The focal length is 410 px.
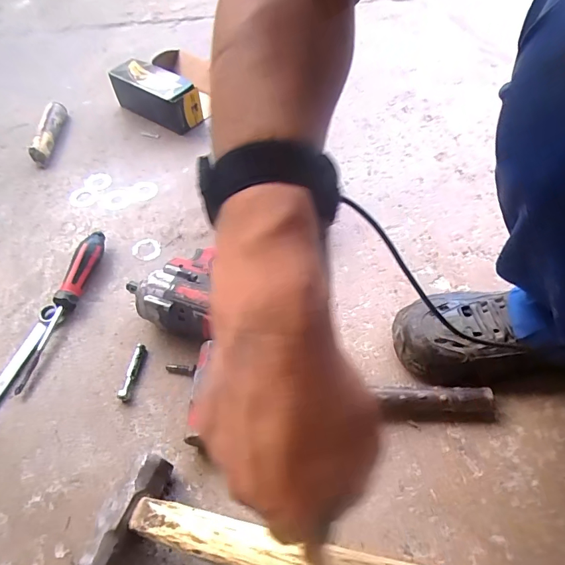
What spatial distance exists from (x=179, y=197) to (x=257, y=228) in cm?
51.0

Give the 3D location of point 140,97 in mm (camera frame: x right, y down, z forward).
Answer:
(-260, -339, 750)

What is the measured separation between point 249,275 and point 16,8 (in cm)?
136.5

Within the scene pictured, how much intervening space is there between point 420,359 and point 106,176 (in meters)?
0.559

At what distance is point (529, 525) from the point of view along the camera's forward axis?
0.388 metres

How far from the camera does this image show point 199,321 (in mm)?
459

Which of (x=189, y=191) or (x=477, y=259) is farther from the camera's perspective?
(x=189, y=191)

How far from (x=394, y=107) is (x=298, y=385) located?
2.489 feet

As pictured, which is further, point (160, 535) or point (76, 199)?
point (76, 199)

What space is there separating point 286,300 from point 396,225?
0.487 meters

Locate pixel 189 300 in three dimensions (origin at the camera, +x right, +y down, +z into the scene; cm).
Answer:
(-10.5, 2.0, 46.2)

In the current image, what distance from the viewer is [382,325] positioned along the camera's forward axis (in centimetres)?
51.5

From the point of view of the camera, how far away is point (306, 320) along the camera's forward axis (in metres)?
0.168

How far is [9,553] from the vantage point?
0.380 meters

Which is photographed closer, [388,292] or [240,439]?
[240,439]

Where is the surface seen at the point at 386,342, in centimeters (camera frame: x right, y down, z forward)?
(12.7, 7.3, 49.8)

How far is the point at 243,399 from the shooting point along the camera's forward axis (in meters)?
0.183

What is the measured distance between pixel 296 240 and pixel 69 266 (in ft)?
1.580

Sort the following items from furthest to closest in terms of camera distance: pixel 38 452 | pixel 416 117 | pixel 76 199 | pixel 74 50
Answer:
1. pixel 74 50
2. pixel 416 117
3. pixel 76 199
4. pixel 38 452

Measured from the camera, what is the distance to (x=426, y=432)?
17.19 inches

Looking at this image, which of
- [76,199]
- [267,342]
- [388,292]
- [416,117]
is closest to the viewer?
[267,342]

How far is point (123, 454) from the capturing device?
0.426m

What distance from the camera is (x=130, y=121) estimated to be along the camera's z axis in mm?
769
